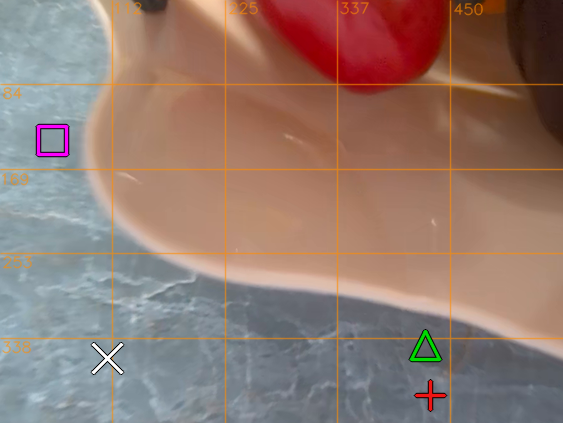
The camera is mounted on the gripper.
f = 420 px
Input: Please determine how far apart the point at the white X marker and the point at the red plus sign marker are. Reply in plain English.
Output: Somewhere around 0.095 m.
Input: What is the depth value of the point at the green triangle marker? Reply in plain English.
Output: I'd say 0.111 m.
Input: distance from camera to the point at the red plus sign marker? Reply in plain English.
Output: The point at the red plus sign marker sits about 0.108 m away.
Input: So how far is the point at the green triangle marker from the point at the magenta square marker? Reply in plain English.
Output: The distance is about 0.139 m.
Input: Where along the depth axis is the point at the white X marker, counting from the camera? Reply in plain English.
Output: It's 0.133 m away.
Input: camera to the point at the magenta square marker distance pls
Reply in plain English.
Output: The depth is 0.156 m.
